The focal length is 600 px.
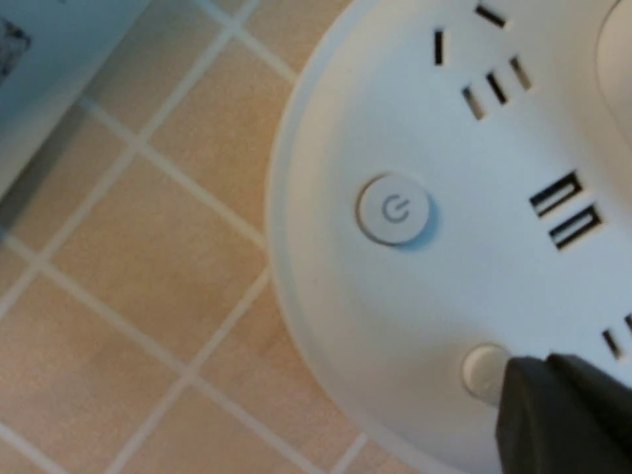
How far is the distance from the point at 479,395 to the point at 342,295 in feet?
0.122

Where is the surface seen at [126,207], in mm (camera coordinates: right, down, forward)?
(-49, -8, 153)

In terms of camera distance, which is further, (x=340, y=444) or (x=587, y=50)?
(x=340, y=444)

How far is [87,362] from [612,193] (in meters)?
0.132

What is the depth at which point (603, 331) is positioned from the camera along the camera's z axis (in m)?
0.135

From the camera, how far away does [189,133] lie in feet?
0.507

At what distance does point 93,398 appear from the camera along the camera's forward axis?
153 millimetres

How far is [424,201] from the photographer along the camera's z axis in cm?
12.9

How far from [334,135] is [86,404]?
9.3 centimetres

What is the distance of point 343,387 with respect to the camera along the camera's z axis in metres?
0.131

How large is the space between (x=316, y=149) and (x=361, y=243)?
0.023 m

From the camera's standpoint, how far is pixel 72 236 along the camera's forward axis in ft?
0.498

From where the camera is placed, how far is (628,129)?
0.131 meters

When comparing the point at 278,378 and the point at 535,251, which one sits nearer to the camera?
the point at 535,251

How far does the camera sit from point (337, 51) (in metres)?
0.131

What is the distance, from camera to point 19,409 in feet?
0.494

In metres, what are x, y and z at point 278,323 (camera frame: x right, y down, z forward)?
(-0.010, 0.023, 0.158)

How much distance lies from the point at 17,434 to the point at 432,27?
0.460 feet

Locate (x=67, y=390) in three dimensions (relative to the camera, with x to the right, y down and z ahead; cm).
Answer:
(-6.3, 3.9, 15.2)

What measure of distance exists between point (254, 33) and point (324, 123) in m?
0.042

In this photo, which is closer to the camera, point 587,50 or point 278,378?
point 587,50
